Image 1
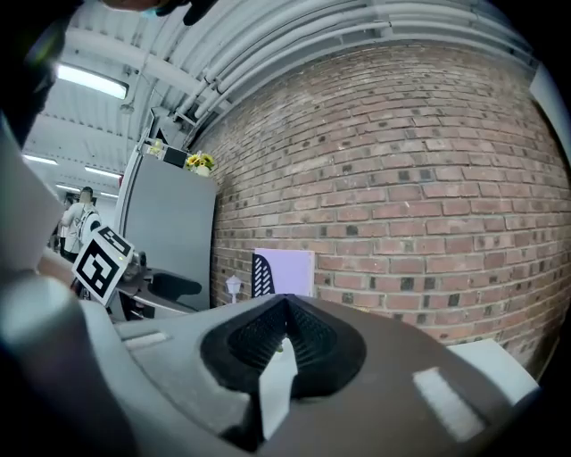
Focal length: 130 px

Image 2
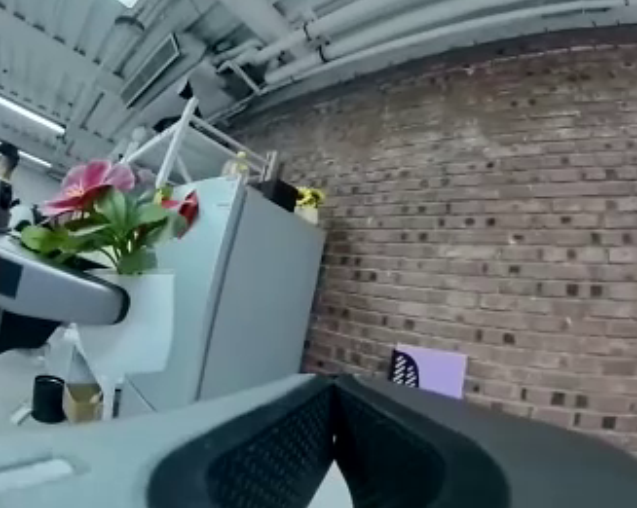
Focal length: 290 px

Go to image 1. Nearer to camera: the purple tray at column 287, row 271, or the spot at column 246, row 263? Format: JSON {"result": "purple tray at column 287, row 271"}
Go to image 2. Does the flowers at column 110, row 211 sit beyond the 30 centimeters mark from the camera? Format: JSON {"result": false}
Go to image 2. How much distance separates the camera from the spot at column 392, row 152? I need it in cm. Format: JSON {"result_cm": 134.9}
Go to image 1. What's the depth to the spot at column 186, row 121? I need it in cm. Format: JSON {"result_cm": 129.5}
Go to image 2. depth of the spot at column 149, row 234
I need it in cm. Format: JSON {"result_cm": 17.1}
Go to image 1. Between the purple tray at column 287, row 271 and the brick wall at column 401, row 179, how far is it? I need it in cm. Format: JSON {"result_cm": 51.3}
